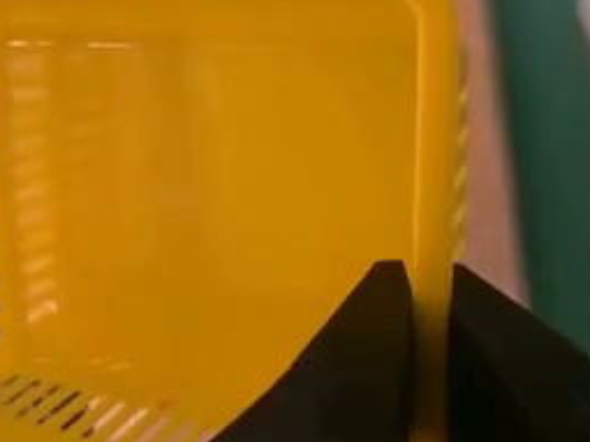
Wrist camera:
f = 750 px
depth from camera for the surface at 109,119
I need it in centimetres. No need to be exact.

I'd estimate 18 centimetres.

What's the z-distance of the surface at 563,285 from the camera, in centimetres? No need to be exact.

Approximately 27 centimetres.

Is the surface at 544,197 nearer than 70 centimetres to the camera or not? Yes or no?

yes

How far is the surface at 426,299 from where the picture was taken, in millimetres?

The depth is 90 millimetres.

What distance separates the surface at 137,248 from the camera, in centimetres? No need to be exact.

That's 19 centimetres.

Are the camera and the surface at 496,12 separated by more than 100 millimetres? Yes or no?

yes

